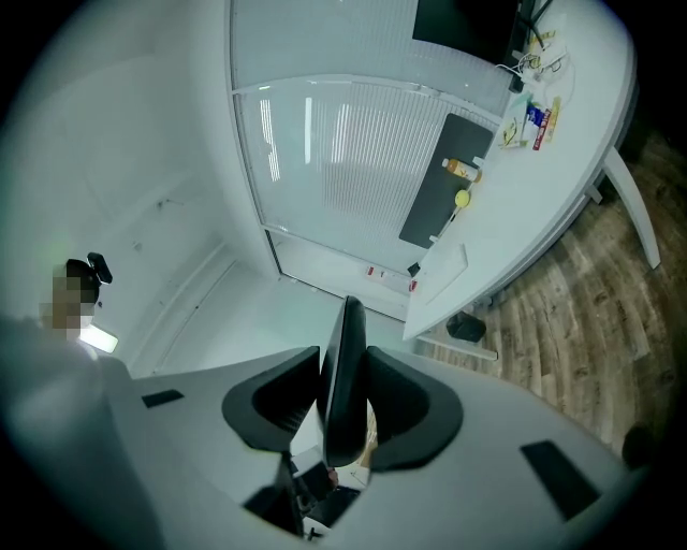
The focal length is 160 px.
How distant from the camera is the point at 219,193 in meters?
1.35

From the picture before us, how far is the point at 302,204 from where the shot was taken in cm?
114.3

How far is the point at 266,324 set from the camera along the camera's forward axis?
1931mm

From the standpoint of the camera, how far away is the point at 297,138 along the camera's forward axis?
0.75 m

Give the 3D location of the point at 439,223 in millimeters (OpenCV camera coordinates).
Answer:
(543, -264, 821)

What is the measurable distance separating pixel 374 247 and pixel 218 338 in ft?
7.49

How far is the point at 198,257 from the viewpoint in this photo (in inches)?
75.08

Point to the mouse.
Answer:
[344,356]

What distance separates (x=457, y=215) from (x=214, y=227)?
2.82 metres

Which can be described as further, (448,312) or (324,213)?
(324,213)

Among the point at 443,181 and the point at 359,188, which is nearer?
the point at 443,181

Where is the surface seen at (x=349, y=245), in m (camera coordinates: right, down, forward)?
(0.046, -0.204, 1.294)

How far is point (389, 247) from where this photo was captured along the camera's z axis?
113.7 cm

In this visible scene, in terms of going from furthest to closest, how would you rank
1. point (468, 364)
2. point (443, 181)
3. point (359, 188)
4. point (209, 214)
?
1. point (209, 214)
2. point (468, 364)
3. point (359, 188)
4. point (443, 181)

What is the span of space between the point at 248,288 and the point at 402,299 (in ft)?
7.41

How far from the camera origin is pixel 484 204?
0.48 m

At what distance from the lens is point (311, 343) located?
1823 millimetres

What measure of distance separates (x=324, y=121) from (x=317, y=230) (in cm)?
79.3
